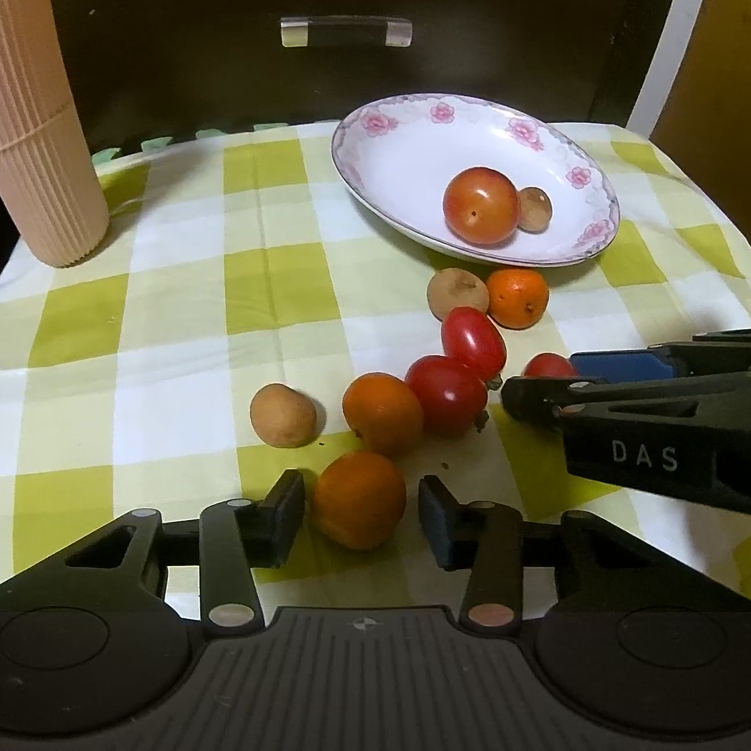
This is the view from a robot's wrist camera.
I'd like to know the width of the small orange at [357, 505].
32 mm.
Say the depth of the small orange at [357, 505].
145 mm.
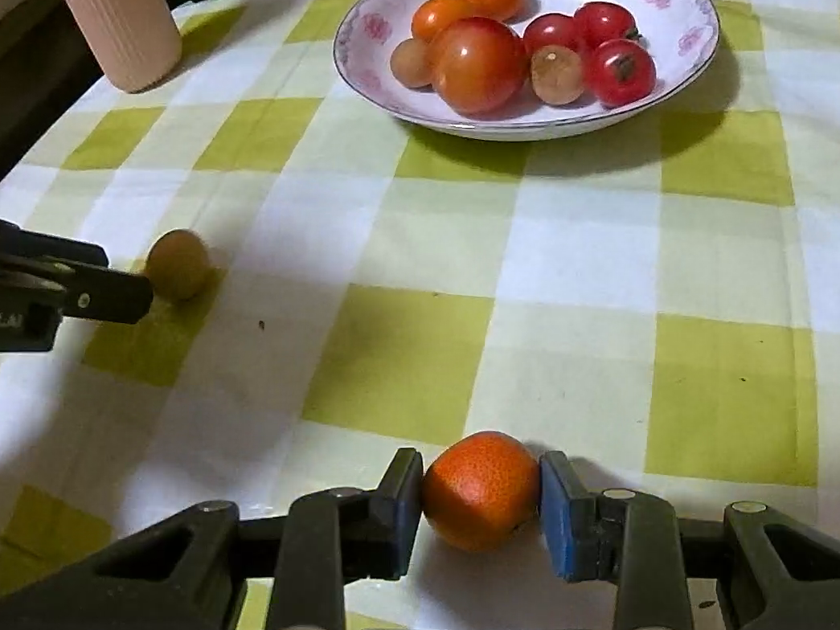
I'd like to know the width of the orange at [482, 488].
29 mm.
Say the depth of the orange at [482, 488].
132 mm.
